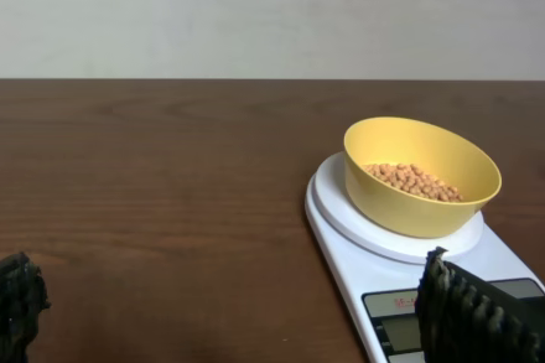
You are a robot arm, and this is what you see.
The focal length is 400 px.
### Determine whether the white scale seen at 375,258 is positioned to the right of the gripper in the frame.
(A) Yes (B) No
(A) Yes

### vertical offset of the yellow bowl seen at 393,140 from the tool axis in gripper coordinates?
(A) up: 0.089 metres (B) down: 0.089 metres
(B) down: 0.089 metres

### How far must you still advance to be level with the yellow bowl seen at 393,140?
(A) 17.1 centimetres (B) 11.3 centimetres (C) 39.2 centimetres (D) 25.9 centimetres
(D) 25.9 centimetres

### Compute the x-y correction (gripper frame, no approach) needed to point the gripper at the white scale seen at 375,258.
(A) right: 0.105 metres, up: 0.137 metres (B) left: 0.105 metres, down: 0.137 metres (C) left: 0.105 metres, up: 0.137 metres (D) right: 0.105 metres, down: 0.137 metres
(D) right: 0.105 metres, down: 0.137 metres

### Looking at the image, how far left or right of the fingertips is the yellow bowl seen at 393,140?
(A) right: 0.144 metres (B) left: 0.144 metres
(A) right: 0.144 metres

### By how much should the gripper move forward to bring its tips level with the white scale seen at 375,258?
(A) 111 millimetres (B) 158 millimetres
(B) 158 millimetres

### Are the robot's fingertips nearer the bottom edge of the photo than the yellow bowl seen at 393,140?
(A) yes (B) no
(A) yes

